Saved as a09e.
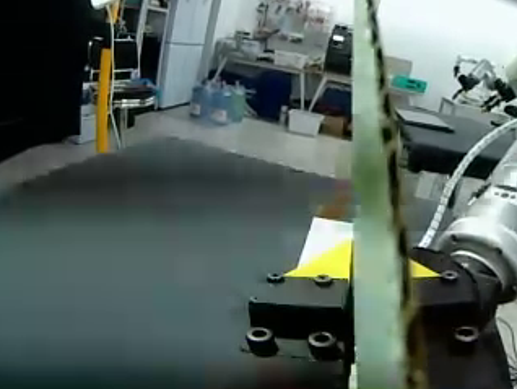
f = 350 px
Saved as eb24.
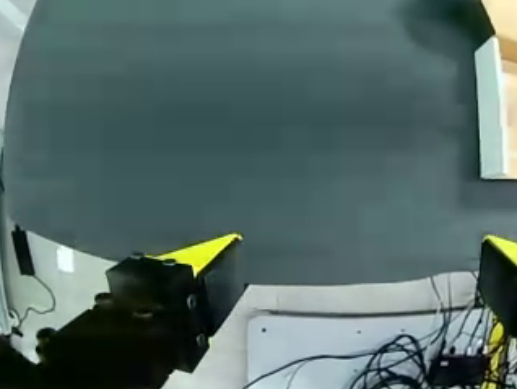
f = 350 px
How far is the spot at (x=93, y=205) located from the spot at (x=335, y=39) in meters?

About 0.29 metres

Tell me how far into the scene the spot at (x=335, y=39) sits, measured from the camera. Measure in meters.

About 0.30 metres

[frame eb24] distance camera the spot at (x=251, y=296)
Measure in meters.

About 1.05 metres

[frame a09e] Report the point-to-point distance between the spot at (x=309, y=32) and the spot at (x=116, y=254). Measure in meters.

About 4.80 metres

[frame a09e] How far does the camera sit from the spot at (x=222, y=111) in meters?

About 3.81 metres

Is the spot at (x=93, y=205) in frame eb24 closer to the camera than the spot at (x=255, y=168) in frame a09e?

Yes

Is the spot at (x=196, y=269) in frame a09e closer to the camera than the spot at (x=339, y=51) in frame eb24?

No

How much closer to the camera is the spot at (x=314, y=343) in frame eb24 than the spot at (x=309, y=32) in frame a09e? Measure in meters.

3.51 metres

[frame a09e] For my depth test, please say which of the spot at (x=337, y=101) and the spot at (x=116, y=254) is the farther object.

The spot at (x=337, y=101)

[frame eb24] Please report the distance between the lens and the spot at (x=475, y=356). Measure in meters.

About 0.92 metres

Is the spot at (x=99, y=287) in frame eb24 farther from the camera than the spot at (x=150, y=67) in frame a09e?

No

